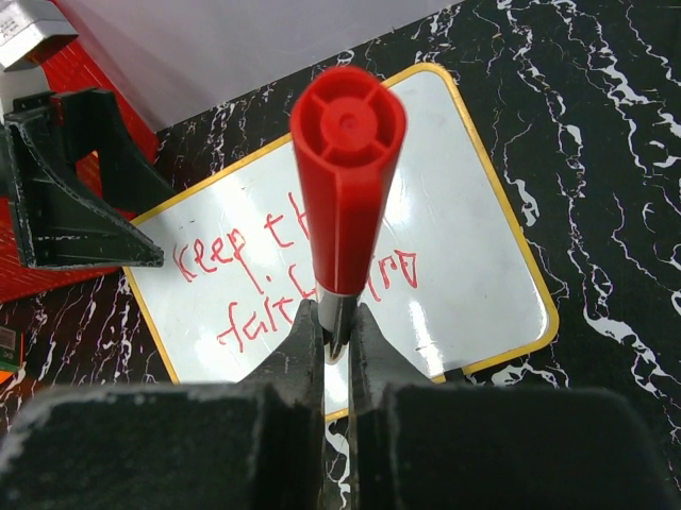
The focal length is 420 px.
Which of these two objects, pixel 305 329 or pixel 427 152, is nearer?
pixel 305 329

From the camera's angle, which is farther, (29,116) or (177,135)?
(177,135)

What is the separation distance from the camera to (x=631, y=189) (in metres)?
0.33

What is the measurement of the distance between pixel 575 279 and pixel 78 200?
36.0 centimetres

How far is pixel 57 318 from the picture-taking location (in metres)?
0.58

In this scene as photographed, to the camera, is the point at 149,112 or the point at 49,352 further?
the point at 149,112

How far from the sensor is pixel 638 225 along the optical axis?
1.045 feet

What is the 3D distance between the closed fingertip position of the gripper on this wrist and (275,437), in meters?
0.10

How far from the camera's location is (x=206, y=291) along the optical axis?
1.099 feet

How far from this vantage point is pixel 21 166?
0.835 ft

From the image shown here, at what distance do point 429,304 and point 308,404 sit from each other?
0.752ft

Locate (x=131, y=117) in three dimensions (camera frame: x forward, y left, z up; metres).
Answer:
(0.634, 0.328, 0.219)

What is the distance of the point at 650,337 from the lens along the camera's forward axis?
28.0 centimetres

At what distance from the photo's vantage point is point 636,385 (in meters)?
0.27

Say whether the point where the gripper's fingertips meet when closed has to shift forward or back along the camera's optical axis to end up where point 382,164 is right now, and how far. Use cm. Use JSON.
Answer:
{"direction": "back", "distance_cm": 9.9}

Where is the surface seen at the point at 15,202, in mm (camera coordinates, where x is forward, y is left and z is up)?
(259, 208, 36)

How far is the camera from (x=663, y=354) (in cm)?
27.3

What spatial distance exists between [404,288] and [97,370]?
0.41 metres

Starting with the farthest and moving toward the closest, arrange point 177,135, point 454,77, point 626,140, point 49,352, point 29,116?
point 177,135 → point 49,352 → point 454,77 → point 626,140 → point 29,116

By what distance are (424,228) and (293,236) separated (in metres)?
0.10

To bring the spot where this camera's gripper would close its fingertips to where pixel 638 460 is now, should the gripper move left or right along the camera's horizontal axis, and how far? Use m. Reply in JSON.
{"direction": "right", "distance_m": 0.024}

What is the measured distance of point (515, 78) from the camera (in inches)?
17.50

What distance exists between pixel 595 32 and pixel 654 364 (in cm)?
34.9

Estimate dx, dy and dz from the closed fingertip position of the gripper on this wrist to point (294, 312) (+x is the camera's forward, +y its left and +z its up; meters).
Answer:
(0.170, 0.037, -0.022)

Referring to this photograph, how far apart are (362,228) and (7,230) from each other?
0.54m

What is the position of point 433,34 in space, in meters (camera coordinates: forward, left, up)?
(0.540, -0.116, 0.294)

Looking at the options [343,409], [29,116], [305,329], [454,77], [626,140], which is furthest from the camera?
[454,77]
